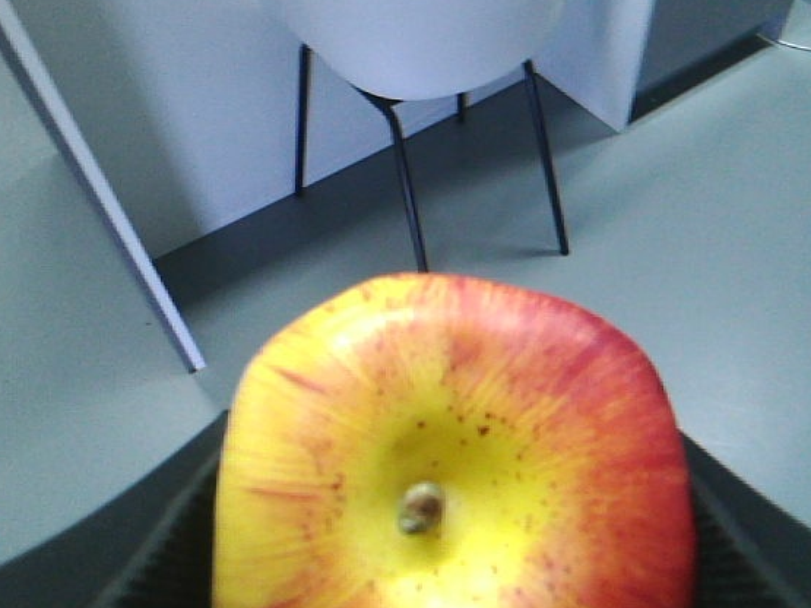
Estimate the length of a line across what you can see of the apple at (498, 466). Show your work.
True size ≈ 6.0 cm
Opposite edges: (219, 466), (686, 466)
Apparent size = 686 - 219 = 467 px
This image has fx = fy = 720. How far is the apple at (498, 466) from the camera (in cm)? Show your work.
Distance = focal length * true size / apparent size = 720 * 6.0 / 467 = 9.3 cm
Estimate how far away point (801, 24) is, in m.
2.10
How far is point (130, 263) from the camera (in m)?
1.13
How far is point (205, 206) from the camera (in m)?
1.56
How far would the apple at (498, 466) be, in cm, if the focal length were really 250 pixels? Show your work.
Distance = focal length * true size / apparent size = 250 * 6.0 / 467 = 3.2 cm
